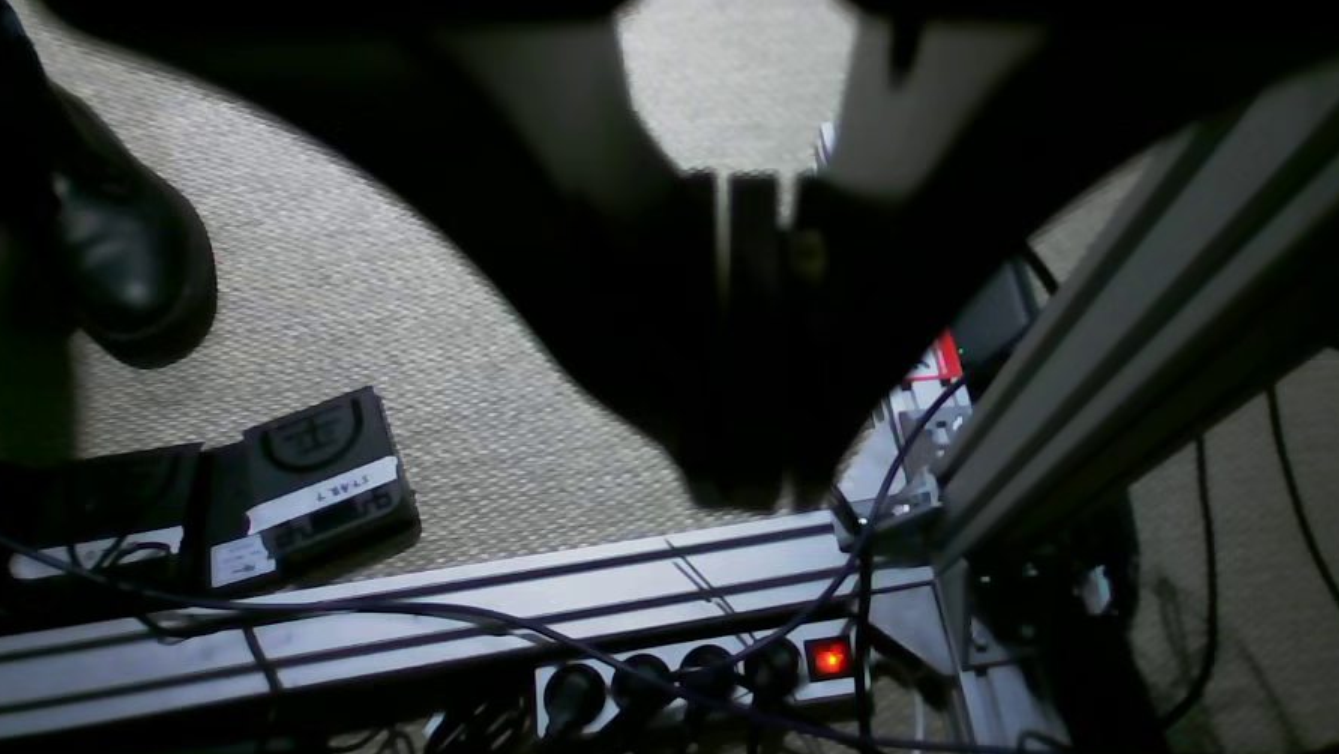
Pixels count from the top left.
Before I go further, how long is the black shoe?
(1) 12.1 cm (2) 22.4 cm
Answer: 2
Depth of the power strip from the viewer?
(1) 184.5 cm (2) 99.3 cm (3) 28.8 cm (4) 53.5 cm
Answer: 4
Let me know the depth of the black shoe.
(1) 35.3 cm (2) 60.3 cm
Answer: 2
